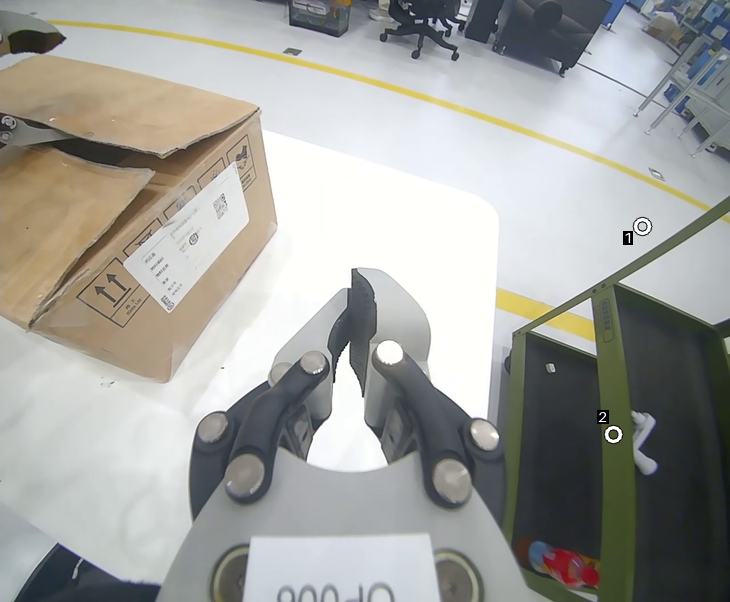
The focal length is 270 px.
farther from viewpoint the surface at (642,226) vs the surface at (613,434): The surface at (642,226)
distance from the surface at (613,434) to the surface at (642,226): 174.1 cm
